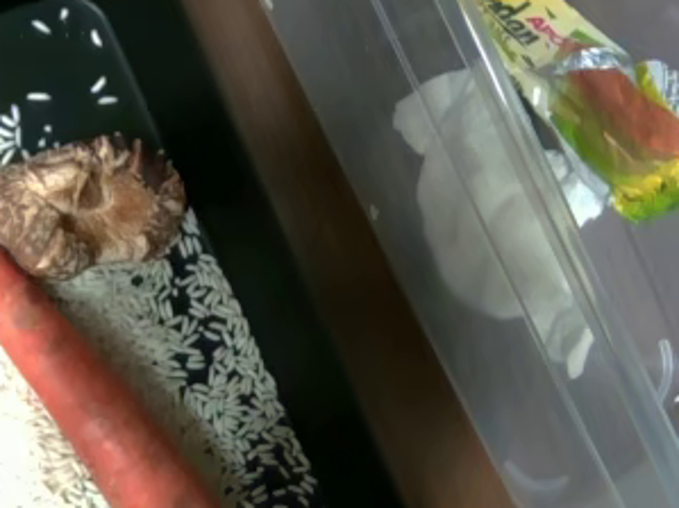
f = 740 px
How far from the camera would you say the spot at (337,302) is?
~11.1 inches
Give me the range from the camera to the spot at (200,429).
~9.9 inches
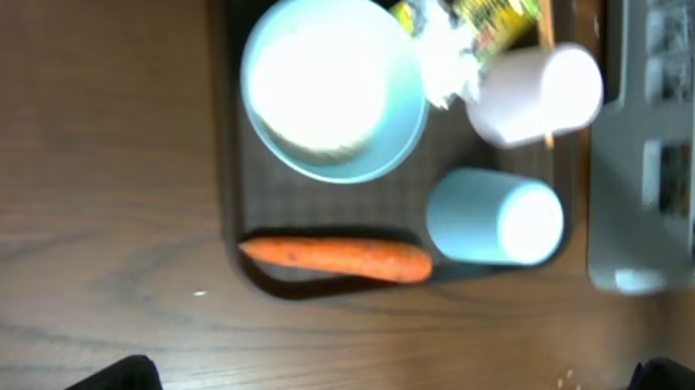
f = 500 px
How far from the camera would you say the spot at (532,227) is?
~12.8 inches
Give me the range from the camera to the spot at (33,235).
~12.1 inches
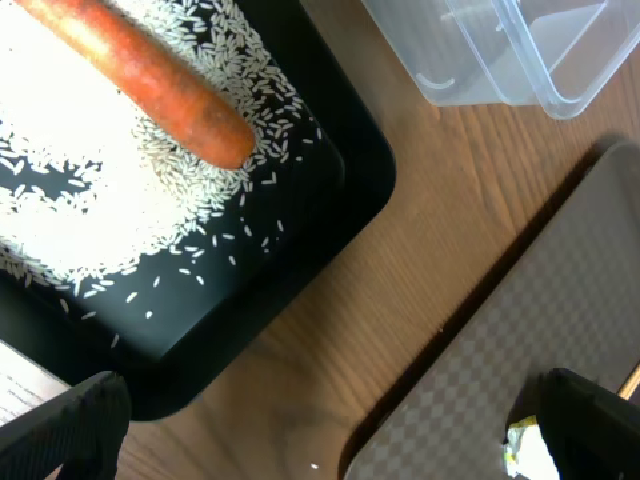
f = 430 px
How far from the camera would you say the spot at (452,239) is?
~12.5 inches
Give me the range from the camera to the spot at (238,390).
~10.3 inches
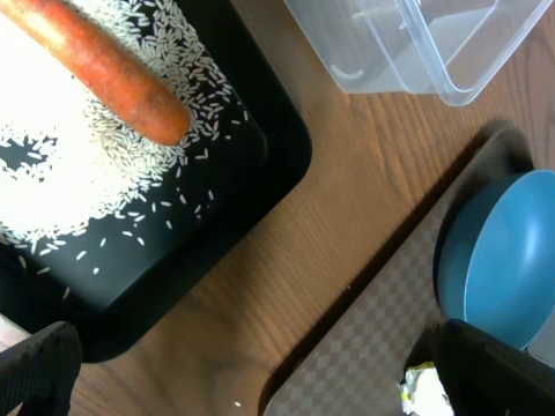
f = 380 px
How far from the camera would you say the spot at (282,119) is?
~9.4 inches
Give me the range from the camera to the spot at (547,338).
~21.7 inches
